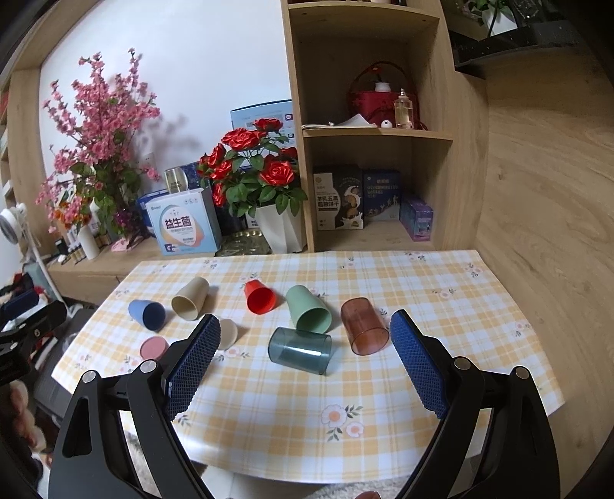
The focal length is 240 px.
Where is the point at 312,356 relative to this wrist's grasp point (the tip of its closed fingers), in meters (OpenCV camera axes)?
(0.013, 0.119, 0.212)

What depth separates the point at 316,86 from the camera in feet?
2.38

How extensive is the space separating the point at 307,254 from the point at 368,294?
23.8cm

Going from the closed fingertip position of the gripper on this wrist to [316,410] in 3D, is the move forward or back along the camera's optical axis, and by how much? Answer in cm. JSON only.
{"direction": "forward", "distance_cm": 17.8}

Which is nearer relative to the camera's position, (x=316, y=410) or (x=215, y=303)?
(x=316, y=410)

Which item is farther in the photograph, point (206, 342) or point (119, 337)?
point (119, 337)

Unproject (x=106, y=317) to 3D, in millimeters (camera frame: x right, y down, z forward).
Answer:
(-592, 188, 514)

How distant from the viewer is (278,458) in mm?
239

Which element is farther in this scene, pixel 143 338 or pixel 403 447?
pixel 143 338

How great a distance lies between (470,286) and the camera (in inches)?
19.55

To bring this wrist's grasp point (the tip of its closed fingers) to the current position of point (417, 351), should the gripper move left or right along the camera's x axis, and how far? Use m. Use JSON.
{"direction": "right", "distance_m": 0.044}

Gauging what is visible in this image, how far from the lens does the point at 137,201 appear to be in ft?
3.19

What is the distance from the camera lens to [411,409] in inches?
11.01

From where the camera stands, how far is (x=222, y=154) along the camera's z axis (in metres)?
0.58

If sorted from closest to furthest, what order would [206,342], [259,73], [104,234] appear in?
[206,342] → [259,73] → [104,234]

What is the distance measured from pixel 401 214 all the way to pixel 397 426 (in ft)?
2.59

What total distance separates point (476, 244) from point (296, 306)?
614mm

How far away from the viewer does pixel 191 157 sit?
3.105 ft

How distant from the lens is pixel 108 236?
110.3cm

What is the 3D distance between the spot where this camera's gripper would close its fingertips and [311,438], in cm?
26.6

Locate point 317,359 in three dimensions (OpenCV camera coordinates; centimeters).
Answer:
(2.3, 16.0, 33.8)

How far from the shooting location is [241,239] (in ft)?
3.00

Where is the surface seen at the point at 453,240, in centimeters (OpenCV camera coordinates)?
(47.2, -4.5, 63.9)

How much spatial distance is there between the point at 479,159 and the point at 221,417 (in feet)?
2.79

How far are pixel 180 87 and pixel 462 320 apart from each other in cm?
131.9

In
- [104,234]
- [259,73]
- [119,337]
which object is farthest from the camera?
[104,234]

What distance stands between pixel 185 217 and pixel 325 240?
516 mm
